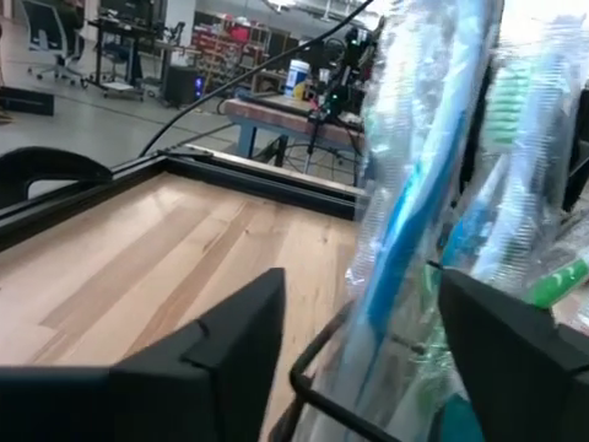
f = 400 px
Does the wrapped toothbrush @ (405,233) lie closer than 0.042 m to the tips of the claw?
Yes
